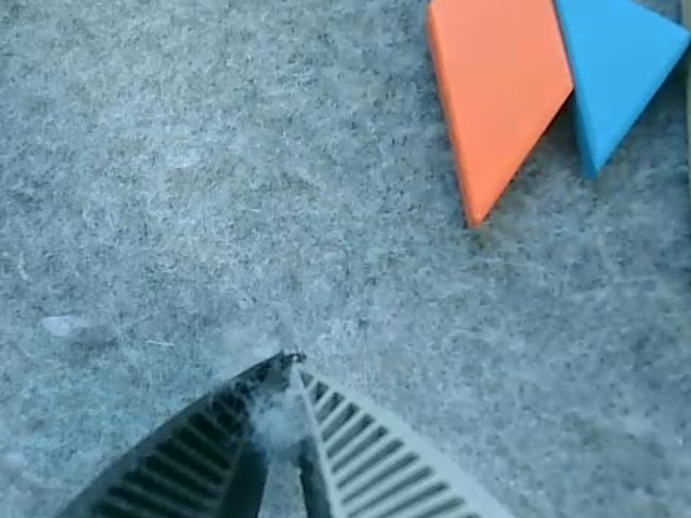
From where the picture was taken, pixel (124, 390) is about 0.143 metres away.
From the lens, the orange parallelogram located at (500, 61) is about 0.137 metres away.
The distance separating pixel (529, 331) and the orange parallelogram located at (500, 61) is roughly 0.055 metres.
